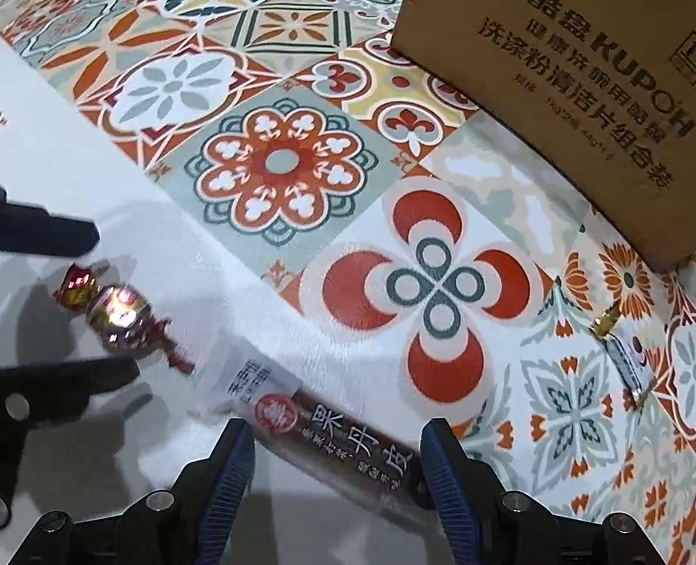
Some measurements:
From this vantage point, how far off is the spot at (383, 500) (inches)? 5
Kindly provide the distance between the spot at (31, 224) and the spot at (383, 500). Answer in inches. 6
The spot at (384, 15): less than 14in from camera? Yes
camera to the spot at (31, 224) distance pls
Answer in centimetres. 10
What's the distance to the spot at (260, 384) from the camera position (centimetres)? 12
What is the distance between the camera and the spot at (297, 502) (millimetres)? 121
